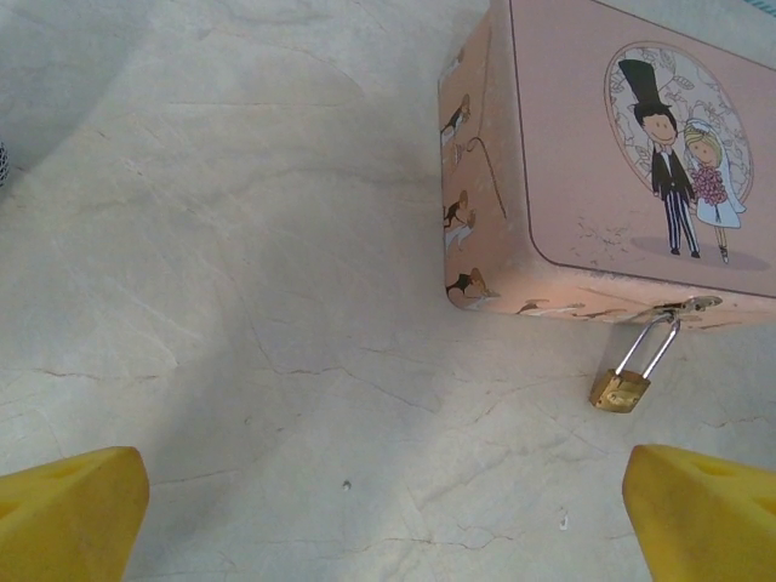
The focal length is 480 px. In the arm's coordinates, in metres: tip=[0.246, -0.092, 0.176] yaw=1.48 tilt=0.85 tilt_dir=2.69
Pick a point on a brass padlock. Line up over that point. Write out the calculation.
Brass padlock: pixel (618, 391)
Spot straight below the gripper: (262, 460)
Gap right in the picture ≈ 0.211 m
Gap up in the picture ≈ 0.039 m
Picture right, in the arm's axes = (cos(yaw), sin(yaw)) = (cos(1.48), sin(1.48)) = (0.091, 0.996)
Picture up, in the arm's axes = (-sin(yaw), cos(yaw)) = (-0.996, 0.091)
Move = gap right × picture right + gap up × picture up = 0.211 × (0.091, 0.996) + 0.039 × (-0.996, 0.091) = (-0.020, 0.214) m
Target = tip + move = (0.246, -0.092) + (-0.020, 0.214) = (0.226, 0.122) m
Distance to move = √((-0.020)² + 0.214²) = 0.215 m
Already lined up (within 0.02 m)? 0.215 ≥ 0.02, so no
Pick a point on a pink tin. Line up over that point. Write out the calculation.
Pink tin: pixel (610, 164)
Spot straight below the gripper: (262, 460)
Gap right in the picture ≈ 0.154 m
Gap up in the picture ≈ 0.147 m
Picture right, in the arm's axes = (cos(yaw), sin(yaw)) = (cos(1.48), sin(1.48)) = (0.091, 0.996)
Picture up, in the arm's axes = (-sin(yaw), cos(yaw)) = (-0.996, 0.091)
Move = gap right × picture right + gap up × picture up = 0.154 × (0.091, 0.996) + 0.147 × (-0.996, 0.091) = (-0.132, 0.167) m
Target = tip + move = (0.246, -0.092) + (-0.132, 0.167) = (0.114, 0.075) m
Distance to move = √((-0.132)² + 0.167²) = 0.213 m
Already lined up (within 0.02 m)? 0.213 ≥ 0.02, so no
